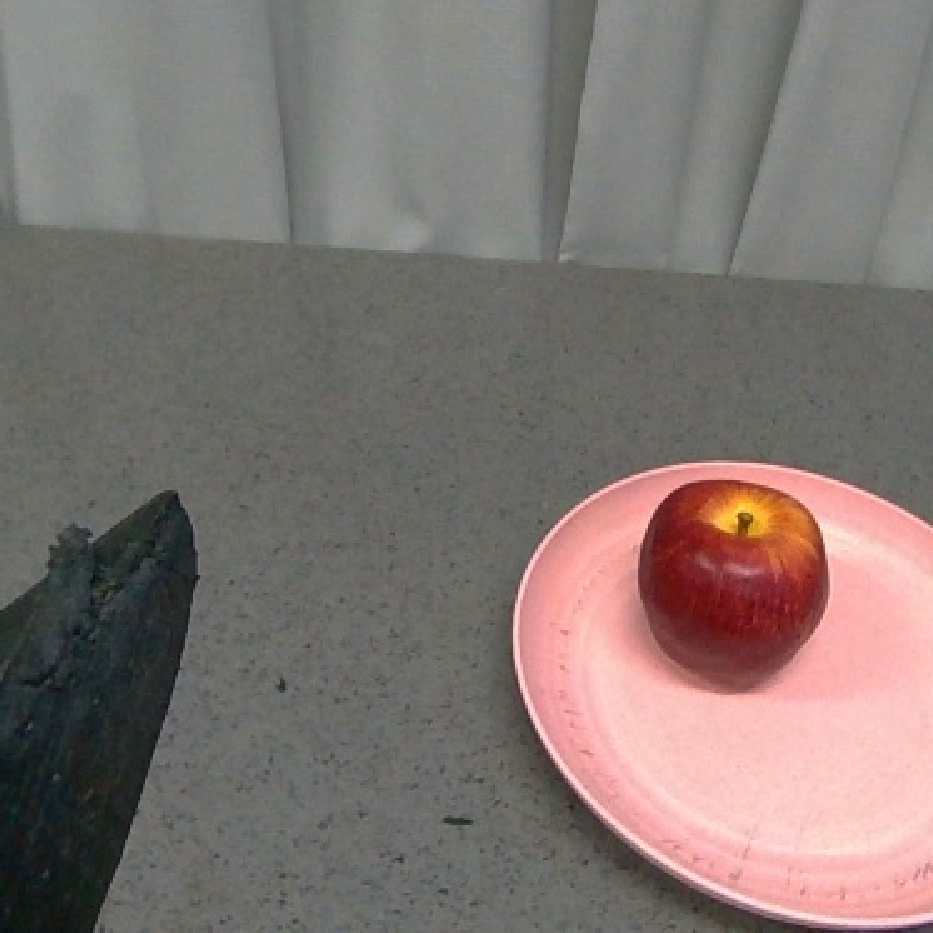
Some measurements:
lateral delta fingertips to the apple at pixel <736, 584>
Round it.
right by 0.08m
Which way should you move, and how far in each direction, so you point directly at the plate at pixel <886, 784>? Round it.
right by 0.14m; down by 0.28m
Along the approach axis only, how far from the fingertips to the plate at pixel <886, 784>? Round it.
0.17m
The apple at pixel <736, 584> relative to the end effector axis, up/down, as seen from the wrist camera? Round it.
down by 0.21m
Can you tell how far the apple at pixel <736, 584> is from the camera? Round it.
0.39m
